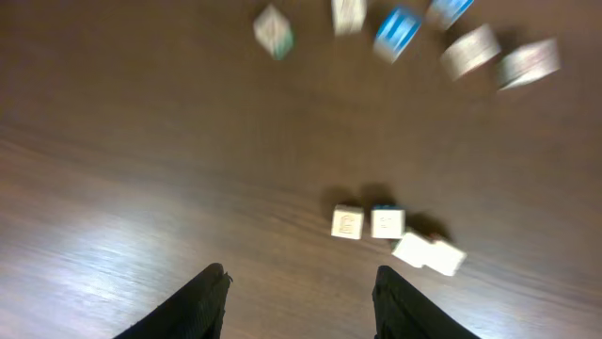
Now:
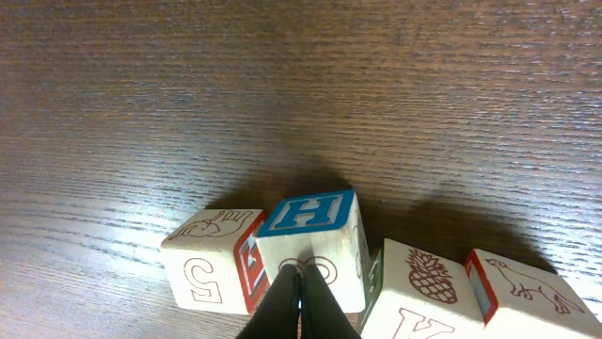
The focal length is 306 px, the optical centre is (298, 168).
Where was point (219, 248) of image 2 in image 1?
[360, 211]
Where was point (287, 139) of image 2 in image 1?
[379, 184]
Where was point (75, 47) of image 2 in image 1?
[308, 135]
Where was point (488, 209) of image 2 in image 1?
[439, 218]
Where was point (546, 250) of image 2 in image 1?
[454, 234]
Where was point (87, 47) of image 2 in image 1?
[313, 136]
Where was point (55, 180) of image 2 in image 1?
[268, 179]
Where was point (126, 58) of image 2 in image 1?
[328, 144]
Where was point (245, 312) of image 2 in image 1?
[358, 238]
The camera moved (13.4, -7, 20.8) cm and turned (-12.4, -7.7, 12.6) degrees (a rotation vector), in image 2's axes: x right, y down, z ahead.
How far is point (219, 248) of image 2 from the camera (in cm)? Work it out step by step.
Same point in image 1: (360, 211)
Lens distortion: small
Without the rotation = (360, 211) rotated by (12.4, 7.7, -12.6) degrees = (405, 126)
Parallax in x = 405 - 219 = 186 px
Pixels from centre = 405 - 298 = 107 px
Depth = (focal length × move right - pixels from centre × move ahead) / parallax = (306 × 13.4 - 107 × 20.8) / 186 = (4100.4 - 2225.6) / 186 = 1874.8 / 186 = 10.1 cm
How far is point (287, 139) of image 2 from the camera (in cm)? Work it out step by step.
Same point in image 1: (379, 184)
Lens distortion: small
Without the rotation = (379, 184) rotated by (12.4, 7.7, -12.6) degrees = (421, 93)
Parallax in x = 421 - 287 = 134 px
Pixels from centre = 421 - 298 = 123 px
Depth = (focal length × move right - pixels from centre × move ahead) / parallax = (306 × 13.4 - 123 × 20.8) / 134 = (4100.4 - 2558.4) / 134 = 1542 / 134 = 11.5 cm
